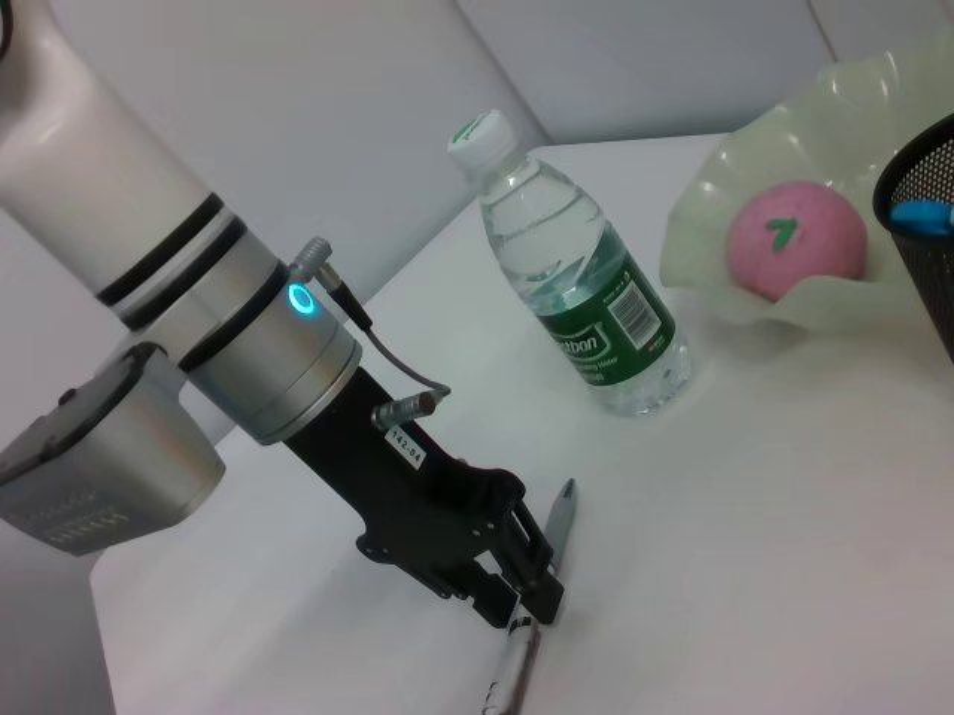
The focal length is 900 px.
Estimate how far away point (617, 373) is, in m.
0.473
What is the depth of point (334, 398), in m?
0.347
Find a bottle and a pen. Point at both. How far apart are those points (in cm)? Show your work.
Bottle: at (586, 292), depth ≈ 44.7 cm
Pen: at (525, 635), depth ≈ 41.4 cm
Gap across the image ≈ 16.2 cm
Depth gap = 44.7 - 41.4 = 3.3 cm
Distance = √(gap across the image² + depth gap²) = √(16.2² + 3.3²) = 16.5 cm
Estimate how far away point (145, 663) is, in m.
0.626
